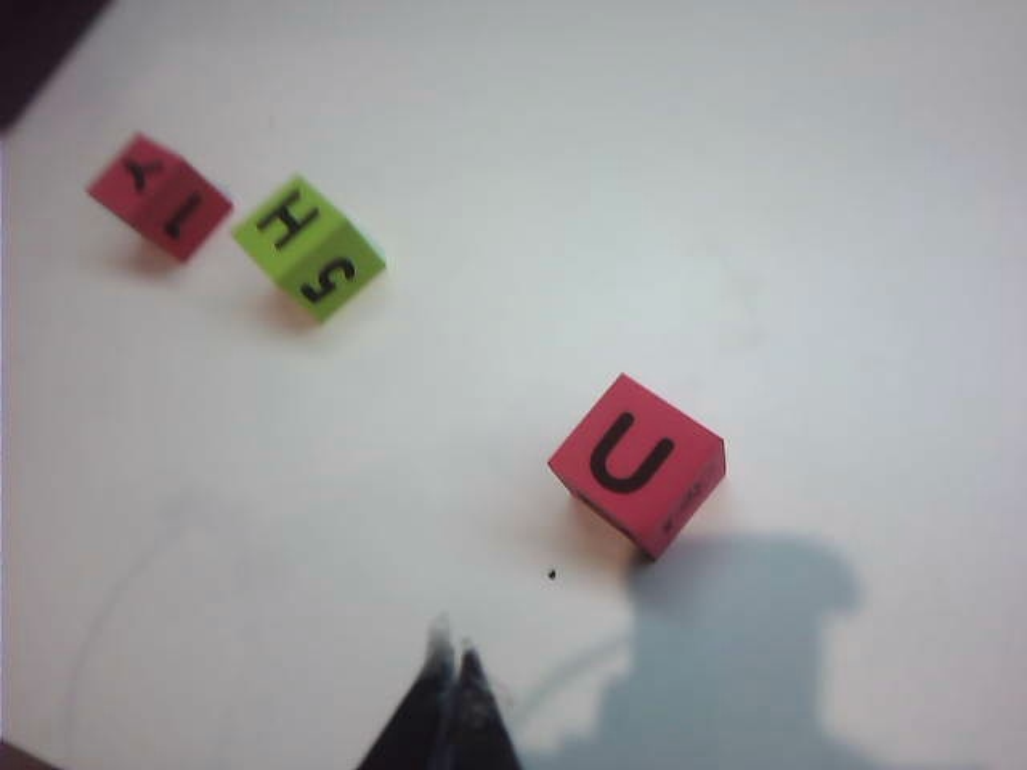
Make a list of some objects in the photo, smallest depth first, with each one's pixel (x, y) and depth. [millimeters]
red letter cube: [644, 466], 285 mm
green letter cube: [300, 241], 383 mm
red letter cube: [150, 186], 430 mm

